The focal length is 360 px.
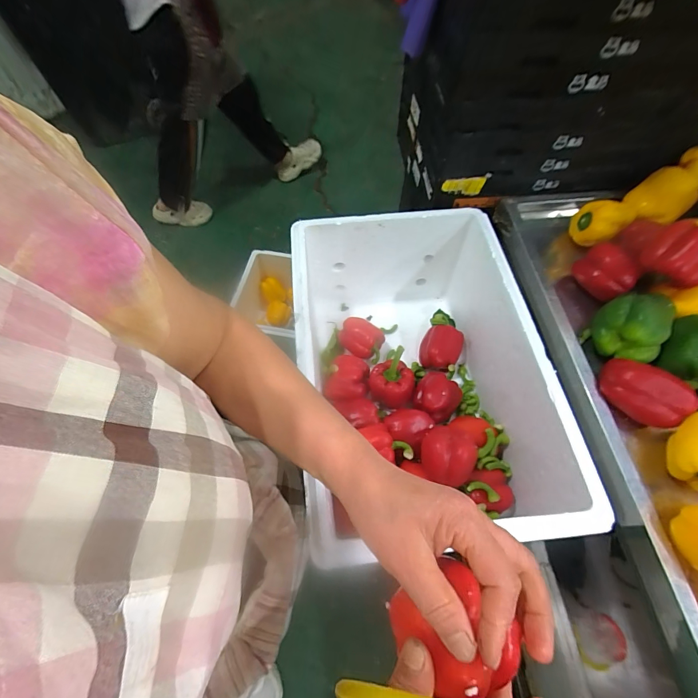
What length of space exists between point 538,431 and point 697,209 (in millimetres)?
465

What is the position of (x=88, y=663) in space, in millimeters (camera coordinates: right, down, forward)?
(-87, 105, 119)

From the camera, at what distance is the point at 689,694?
0.685 metres

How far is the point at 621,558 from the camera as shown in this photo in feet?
2.753

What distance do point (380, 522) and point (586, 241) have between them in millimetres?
602

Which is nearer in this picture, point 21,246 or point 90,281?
point 21,246

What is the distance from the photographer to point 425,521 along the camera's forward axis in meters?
0.226

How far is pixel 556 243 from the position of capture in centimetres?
65.4

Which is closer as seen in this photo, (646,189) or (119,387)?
(119,387)

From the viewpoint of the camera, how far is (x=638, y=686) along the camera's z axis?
0.724 metres

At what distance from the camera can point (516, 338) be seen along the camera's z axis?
1.810 feet

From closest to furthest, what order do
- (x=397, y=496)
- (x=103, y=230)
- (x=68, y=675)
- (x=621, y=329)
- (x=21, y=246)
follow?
1. (x=68, y=675)
2. (x=21, y=246)
3. (x=103, y=230)
4. (x=397, y=496)
5. (x=621, y=329)

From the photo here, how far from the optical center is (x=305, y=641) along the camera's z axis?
3.205ft

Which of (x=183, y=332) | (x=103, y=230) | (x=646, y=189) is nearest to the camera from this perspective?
(x=103, y=230)

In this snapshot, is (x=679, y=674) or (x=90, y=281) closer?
(x=90, y=281)

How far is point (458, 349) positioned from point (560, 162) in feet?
1.212

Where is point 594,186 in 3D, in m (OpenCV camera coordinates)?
(0.455, -0.301, 0.662)

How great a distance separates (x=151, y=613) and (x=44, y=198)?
0.179 meters

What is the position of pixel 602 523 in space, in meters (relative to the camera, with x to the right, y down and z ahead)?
(0.285, 0.196, 0.401)

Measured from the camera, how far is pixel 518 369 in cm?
55.6

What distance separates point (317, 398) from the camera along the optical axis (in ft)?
1.018

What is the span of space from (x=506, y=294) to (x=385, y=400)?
26.9cm

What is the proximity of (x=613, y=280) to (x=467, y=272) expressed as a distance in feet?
0.813
